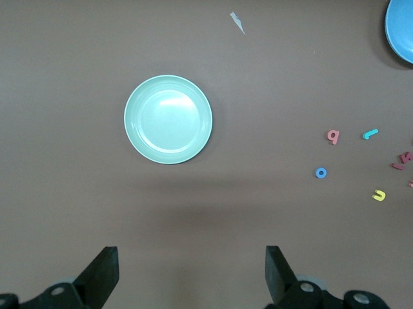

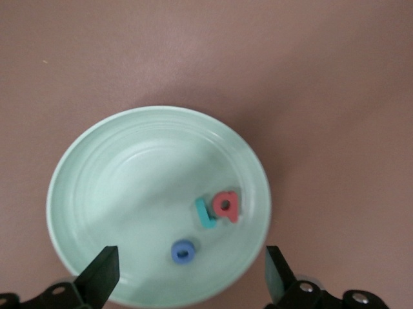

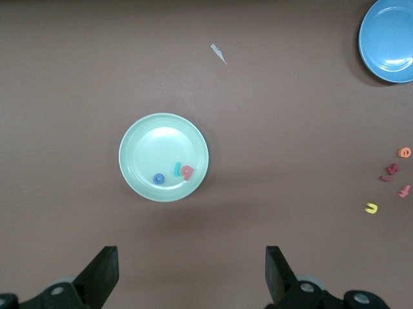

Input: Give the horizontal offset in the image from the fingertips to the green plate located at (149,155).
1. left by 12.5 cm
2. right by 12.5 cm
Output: 1. left by 12.5 cm
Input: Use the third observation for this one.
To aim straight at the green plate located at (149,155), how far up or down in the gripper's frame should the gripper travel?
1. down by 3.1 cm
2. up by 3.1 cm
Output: 2. up by 3.1 cm
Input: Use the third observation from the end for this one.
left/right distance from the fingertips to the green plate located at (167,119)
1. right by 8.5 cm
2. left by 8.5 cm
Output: 2. left by 8.5 cm
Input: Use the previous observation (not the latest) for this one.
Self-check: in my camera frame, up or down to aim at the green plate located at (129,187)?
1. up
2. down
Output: 1. up
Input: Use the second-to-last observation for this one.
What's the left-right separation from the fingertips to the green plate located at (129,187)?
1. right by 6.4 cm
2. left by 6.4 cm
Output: 2. left by 6.4 cm
